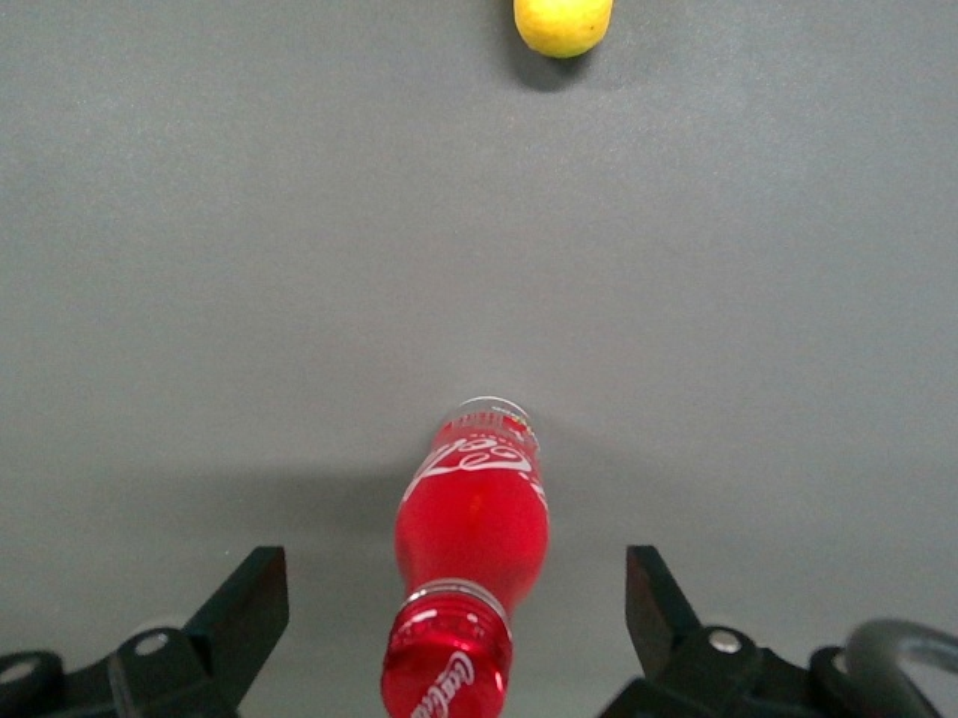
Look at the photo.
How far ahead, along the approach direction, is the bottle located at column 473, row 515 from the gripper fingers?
16 millimeters
